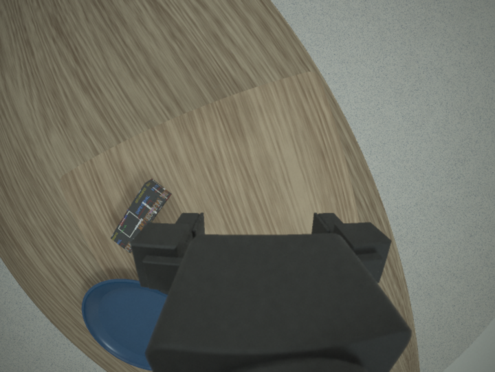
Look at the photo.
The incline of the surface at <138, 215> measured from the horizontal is 0°.
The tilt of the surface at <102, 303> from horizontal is 2°.
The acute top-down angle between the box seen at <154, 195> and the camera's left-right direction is 50°.
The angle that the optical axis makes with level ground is 77°.
